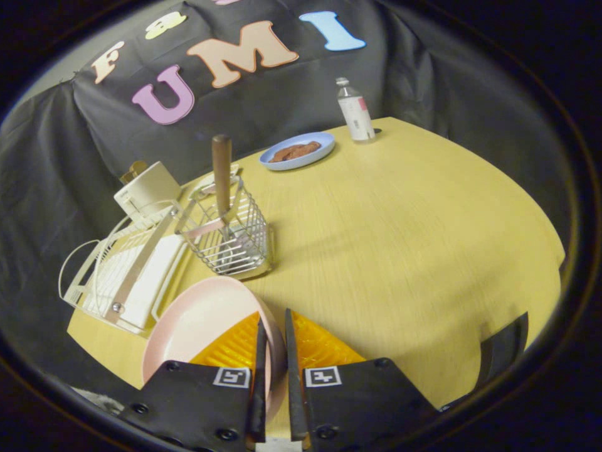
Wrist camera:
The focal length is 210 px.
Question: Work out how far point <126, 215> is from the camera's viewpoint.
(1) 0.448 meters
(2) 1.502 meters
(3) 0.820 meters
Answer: 3

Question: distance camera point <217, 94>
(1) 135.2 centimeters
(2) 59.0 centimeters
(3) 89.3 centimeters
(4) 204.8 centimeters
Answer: 2

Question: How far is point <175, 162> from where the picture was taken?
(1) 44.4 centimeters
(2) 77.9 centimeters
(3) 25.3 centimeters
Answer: 2

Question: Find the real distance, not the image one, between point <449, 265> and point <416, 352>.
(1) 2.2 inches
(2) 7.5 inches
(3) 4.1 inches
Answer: 3

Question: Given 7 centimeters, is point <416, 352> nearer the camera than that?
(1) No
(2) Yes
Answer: 1

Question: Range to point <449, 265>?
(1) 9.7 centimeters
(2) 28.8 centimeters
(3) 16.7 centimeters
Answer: 3

